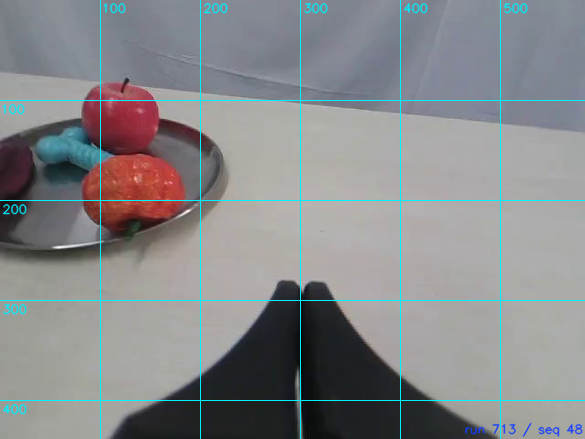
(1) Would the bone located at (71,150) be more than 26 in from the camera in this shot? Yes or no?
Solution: no
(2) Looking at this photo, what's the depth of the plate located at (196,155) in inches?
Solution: 20.5 in
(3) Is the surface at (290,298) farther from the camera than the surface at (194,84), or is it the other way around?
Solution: the surface at (194,84)
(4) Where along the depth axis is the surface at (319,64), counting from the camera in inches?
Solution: 40.6 in
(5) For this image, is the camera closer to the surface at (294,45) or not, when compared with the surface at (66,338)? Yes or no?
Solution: no
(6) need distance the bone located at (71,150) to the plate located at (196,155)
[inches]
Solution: 5.1 in
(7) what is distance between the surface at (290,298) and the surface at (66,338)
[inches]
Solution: 10.7 in
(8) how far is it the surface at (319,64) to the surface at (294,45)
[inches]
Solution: 2.8 in
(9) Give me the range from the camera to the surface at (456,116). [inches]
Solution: 41.6 in
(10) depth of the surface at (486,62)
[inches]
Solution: 38.7 in
